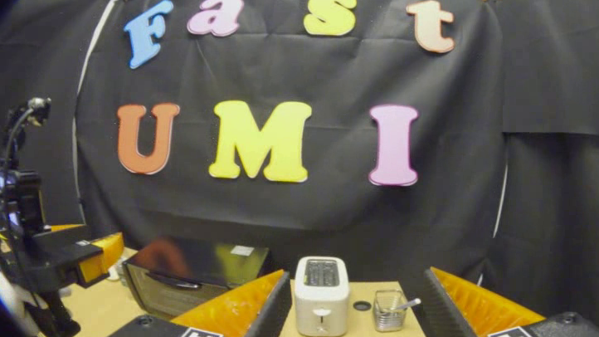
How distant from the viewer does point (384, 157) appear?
2.827 ft

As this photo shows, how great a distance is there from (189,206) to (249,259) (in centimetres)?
45.7

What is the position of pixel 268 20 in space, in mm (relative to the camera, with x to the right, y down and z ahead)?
(-153, -660, 891)

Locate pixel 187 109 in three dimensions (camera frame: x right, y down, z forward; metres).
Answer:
(-0.440, -0.253, 0.926)

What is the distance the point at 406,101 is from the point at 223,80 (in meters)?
0.677

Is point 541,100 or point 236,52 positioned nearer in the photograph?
point 541,100

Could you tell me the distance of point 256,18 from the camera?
0.892 m

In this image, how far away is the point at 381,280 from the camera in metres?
0.882

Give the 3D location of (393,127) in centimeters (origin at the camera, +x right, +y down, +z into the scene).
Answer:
(31.8, -16.1, 85.1)

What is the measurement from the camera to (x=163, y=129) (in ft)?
3.112

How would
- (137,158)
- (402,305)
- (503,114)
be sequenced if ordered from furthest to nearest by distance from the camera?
(137,158), (503,114), (402,305)

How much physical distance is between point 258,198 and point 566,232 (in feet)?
3.367

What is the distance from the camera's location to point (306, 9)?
2.864ft

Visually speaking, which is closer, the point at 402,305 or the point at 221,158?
the point at 402,305

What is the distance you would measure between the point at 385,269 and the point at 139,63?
1379 mm

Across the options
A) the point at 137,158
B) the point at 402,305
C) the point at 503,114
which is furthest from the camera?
the point at 137,158

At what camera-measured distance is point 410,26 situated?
82.3 cm

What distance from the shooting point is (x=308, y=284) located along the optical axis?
56.3 cm

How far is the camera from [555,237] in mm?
474

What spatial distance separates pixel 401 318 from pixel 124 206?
3.833 ft

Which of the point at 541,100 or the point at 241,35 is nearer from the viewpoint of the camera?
the point at 541,100

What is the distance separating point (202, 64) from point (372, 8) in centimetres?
71.6

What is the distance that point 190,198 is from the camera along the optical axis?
0.957 metres
